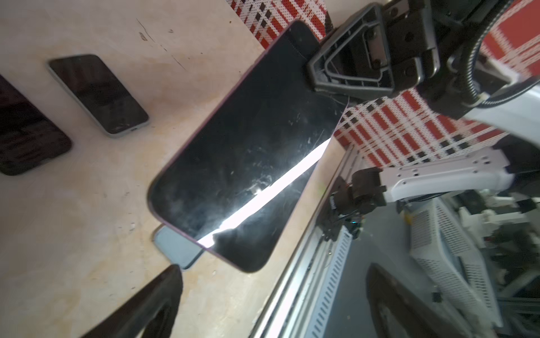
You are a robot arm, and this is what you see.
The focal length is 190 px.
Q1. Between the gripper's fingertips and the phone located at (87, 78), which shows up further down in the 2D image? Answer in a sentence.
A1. In the 2D image, the gripper's fingertips appear further down.

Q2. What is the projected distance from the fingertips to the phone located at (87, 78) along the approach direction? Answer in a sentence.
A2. The axial distance from the jaws to the phone located at (87, 78) is 11.4 in.

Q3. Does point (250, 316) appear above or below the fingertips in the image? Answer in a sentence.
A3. Point (250, 316) appears below the fingertips in the image.

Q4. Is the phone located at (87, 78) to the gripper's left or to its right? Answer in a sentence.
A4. To reach the phone located at (87, 78), the hand has to go left.

